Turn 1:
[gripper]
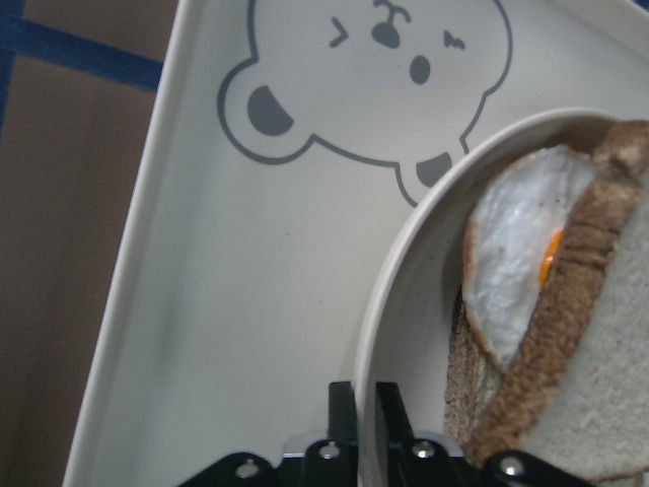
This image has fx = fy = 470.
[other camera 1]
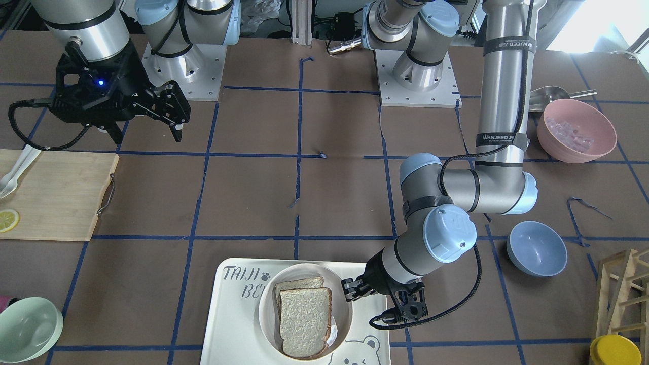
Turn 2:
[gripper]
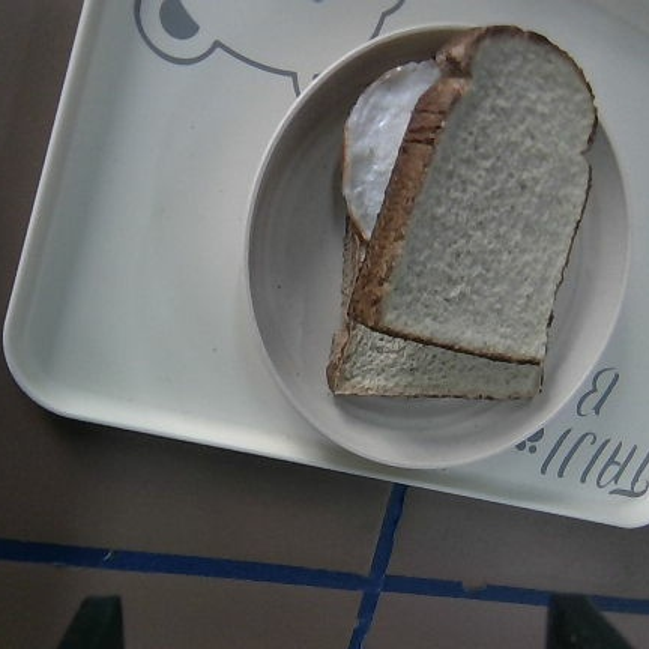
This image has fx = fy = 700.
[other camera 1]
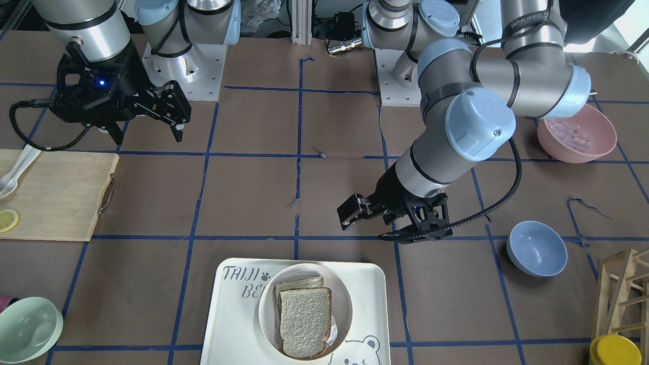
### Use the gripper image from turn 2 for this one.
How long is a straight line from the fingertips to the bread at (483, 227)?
184 mm.

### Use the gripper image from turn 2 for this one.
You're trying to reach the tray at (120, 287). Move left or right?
Left.

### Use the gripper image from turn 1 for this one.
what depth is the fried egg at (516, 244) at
153 mm.

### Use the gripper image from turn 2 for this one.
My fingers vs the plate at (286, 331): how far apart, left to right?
8 mm to the left.

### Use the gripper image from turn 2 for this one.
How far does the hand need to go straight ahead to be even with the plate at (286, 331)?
169 mm.

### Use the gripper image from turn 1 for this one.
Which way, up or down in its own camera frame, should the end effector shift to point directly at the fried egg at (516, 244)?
Up.

